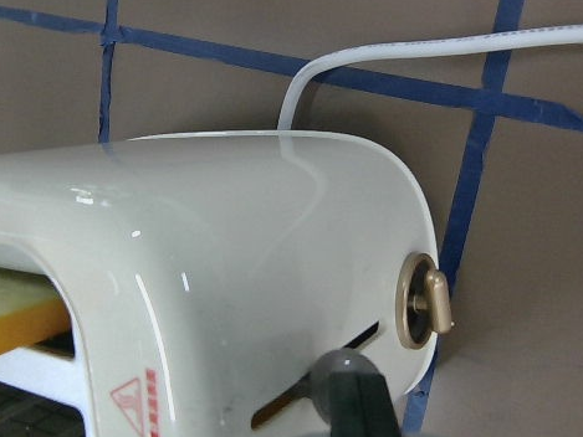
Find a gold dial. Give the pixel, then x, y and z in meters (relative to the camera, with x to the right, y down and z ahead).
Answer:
(424, 301), at (0.053, 0.033, 0.230)

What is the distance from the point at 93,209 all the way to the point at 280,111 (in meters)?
0.156

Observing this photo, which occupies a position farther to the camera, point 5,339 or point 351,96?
point 351,96

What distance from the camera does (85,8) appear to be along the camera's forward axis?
374mm

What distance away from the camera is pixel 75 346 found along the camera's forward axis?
0.562 ft

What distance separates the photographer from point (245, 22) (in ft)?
1.013

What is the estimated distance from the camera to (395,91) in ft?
0.881

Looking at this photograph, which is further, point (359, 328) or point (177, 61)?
point (177, 61)

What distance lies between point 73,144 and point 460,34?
0.273 m

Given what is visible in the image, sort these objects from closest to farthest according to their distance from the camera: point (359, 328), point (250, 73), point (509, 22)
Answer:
point (359, 328)
point (509, 22)
point (250, 73)

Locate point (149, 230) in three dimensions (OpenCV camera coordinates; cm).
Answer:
(-3.7, 0.3, 15.2)

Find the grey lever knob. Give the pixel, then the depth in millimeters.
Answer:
(337, 366), 163 millimeters

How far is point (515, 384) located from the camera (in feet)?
0.864

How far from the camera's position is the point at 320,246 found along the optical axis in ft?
0.605

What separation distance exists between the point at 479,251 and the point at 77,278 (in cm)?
17.6

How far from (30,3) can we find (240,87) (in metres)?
0.191

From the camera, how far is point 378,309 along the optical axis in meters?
0.208

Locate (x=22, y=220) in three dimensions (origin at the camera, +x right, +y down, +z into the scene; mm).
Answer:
(-77, 0, 170)

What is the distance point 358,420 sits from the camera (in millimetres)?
132
